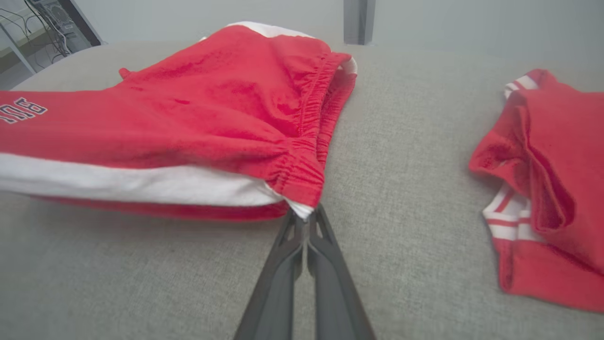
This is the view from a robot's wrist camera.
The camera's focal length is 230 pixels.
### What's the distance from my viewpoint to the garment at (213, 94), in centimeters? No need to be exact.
20 centimeters

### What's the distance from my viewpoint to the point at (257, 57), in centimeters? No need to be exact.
22 centimeters

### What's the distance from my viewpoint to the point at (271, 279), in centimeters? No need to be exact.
7 centimeters

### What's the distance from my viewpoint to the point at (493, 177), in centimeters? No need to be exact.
15 centimeters

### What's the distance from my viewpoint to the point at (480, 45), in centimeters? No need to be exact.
46 centimeters

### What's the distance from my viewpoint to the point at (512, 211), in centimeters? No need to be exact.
13 centimeters

